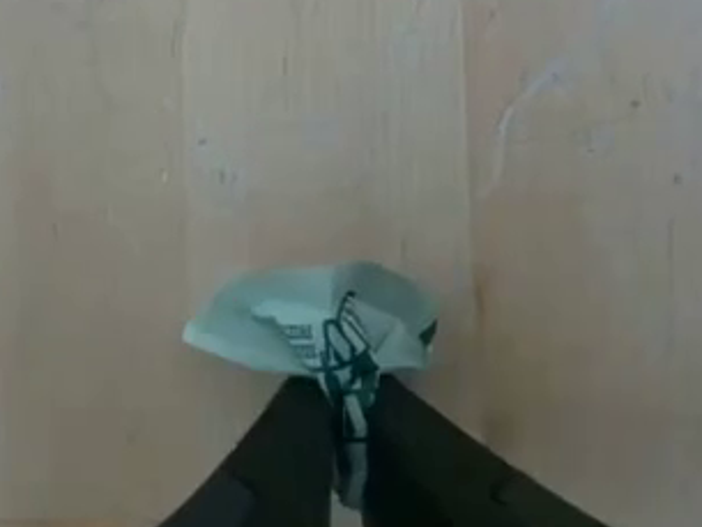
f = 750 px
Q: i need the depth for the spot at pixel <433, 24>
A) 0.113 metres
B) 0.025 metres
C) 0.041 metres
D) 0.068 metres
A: A) 0.113 metres
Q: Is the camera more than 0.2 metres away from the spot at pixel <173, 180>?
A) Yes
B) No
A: B) No
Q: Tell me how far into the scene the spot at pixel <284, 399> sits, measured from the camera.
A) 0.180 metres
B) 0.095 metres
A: B) 0.095 metres
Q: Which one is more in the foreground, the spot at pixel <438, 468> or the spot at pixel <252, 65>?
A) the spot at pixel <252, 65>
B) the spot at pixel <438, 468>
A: B) the spot at pixel <438, 468>
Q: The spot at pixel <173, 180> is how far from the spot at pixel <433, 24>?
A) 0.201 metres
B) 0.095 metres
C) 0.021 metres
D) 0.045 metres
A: D) 0.045 metres
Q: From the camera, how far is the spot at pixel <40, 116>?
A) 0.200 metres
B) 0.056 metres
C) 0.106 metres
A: C) 0.106 metres
